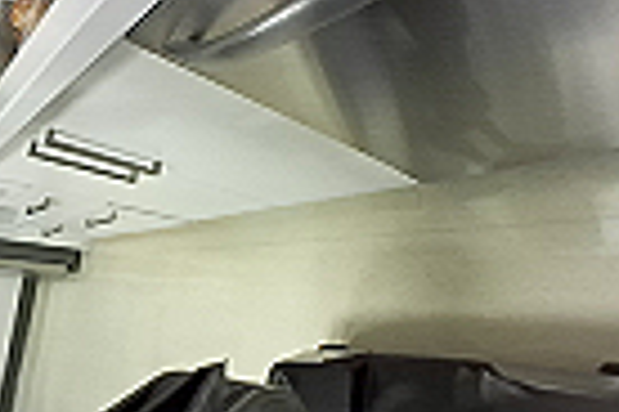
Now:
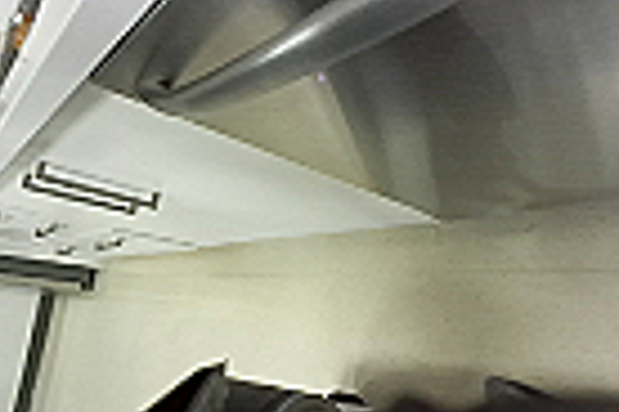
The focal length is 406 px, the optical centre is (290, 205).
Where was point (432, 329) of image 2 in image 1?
[415, 283]
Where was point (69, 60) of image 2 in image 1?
[119, 15]
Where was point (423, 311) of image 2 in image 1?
[406, 268]
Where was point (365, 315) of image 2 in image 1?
[353, 276]
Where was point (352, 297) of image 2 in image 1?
[340, 261]
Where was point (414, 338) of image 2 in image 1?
[398, 292]
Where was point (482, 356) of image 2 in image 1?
[459, 303]
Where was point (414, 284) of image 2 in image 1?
[398, 244]
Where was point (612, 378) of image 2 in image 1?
[569, 313]
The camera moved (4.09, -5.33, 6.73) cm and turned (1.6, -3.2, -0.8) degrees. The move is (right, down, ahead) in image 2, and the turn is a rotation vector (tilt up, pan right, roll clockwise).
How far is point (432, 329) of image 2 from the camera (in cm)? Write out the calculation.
In image 1: (415, 283)
Lens distortion: small
Without the rotation = (415, 283) rotated by (-1.6, 3.2, 0.8) degrees = (440, 298)
Disparity in y = 298 - 329 = -31 px
Pixels from centre = 298 - 205 = 93 px
Depth = (focal length * move down - pixels from centre * move ahead) / disparity = (406 * (-5.33) - 93 * 6.73) / (-31) = (-2163.98 - 625.89) / (-31) = -2789.87 / (-31) = 90.0 cm
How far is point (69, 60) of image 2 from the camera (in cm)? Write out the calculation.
In image 1: (119, 15)
Lens distortion: small
Without the rotation = (119, 15) rotated by (-1.6, 3.2, 0.8) degrees = (150, 30)
Disparity in x = 150 - 69 = 81 px
Pixels from centre = 150 - 290 = -140 px
Depth = (focal length * move right - pixels from centre * move ahead) / disparity = (406 * 4.09 - (-140) * 6.73) / 81 = (1660.54 - (-942.2)) / 81 = 2602.74 / 81 = 32.1 cm
